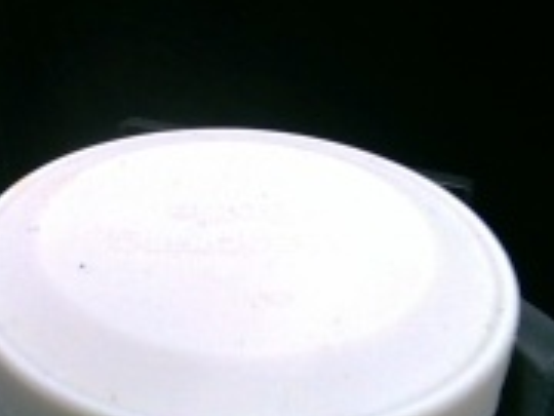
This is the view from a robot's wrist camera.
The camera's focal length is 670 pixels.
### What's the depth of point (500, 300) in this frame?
2.9 in

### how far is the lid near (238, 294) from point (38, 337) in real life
0.8 in

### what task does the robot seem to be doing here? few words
unclear, maybe approaching or handling a lidded container

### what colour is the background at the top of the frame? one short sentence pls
The background at the top is black.

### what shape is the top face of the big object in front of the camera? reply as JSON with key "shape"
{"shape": "round"}

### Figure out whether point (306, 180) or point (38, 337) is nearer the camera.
point (38, 337)

